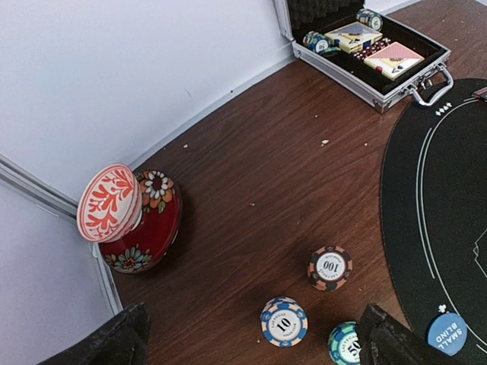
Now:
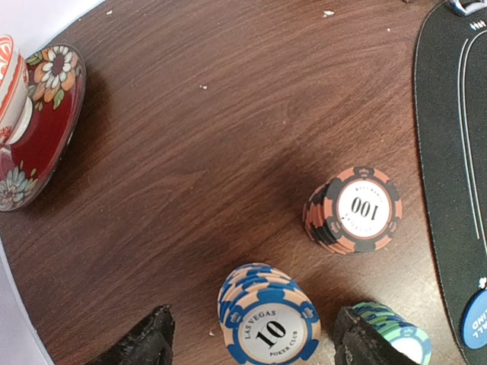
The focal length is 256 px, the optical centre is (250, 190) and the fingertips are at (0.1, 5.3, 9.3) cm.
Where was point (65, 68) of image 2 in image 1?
[163, 186]
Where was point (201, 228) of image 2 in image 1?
[254, 282]
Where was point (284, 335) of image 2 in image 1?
[289, 325]
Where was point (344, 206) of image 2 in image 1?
[319, 265]
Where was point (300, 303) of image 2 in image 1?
[296, 309]
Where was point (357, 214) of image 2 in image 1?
[326, 269]
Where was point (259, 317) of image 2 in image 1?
[278, 316]
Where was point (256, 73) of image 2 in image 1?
[282, 194]
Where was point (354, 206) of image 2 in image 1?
[325, 265]
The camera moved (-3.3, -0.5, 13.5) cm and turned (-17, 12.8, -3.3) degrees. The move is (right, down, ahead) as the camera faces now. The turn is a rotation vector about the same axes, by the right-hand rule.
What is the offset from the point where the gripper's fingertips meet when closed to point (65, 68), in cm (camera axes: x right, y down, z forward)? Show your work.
Same point in image 1: (163, 186)
Lens distortion: too large to triangulate
Estimated depth ≈ 16.9 cm
Right of the camera ≈ -16.3 cm
Down from the camera ≈ -10.8 cm
Offset = (right, down, depth) - fingertips = (-16.3, -10.8, 16.9) - (0.1, 5.3, 9.3) = (-16.4, -16.1, 7.6) cm
Between the fingers? no
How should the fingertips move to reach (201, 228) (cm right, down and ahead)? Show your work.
Same point in image 1: (254, 282)
Lens distortion: too large to triangulate
Estimated depth ≈ 15.2 cm
Right of the camera = (x - centre x) × depth / focal length = (201 - 250) × 15.2 / 256 = -2.9 cm
Down from the camera = (y - centre y) × depth / focal length = (228 - 190) × 15.2 / 256 = 2.3 cm
Offset = (right, down, depth) - fingertips = (-2.9, 2.3, 15.2) - (0.1, 5.3, 9.3) = (-3.0, -3.0, 5.9) cm
Between the fingers? no
